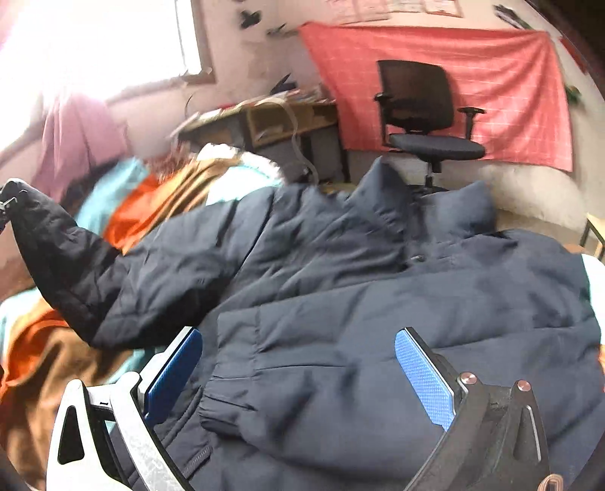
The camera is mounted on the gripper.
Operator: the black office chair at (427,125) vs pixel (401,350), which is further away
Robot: black office chair at (427,125)
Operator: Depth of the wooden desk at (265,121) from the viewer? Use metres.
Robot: 0.716
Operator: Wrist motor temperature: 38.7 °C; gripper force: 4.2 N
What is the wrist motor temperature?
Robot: The wrist motor temperature is 38.7 °C.
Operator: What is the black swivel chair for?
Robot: Sitting at a desk
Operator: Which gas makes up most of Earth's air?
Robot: Nitrogen
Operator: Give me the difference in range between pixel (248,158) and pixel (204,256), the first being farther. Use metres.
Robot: 0.344
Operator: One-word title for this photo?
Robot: Jacket
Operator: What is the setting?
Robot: It is a lived-in room with a window, a desk and an office chair.
